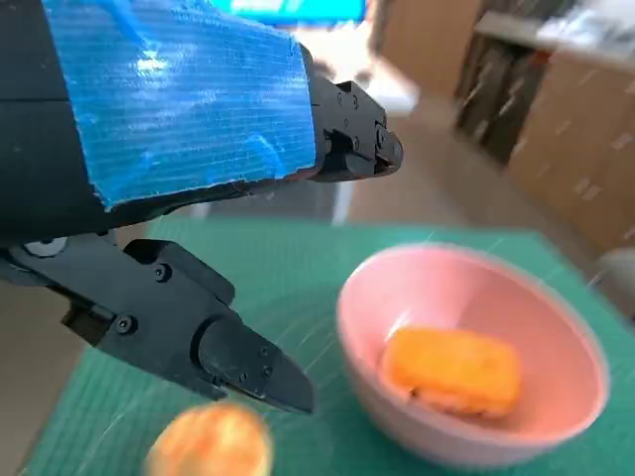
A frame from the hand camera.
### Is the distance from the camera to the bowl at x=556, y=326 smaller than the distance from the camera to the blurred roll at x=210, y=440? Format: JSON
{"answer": false}

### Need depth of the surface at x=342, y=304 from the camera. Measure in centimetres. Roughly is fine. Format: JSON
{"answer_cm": 28}

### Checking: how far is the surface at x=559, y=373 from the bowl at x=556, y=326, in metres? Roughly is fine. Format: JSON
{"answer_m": 0.04}

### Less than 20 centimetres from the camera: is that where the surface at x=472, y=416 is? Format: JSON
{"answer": false}

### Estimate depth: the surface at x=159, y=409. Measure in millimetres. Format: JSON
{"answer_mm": 307}

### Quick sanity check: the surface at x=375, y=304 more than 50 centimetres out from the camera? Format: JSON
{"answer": false}

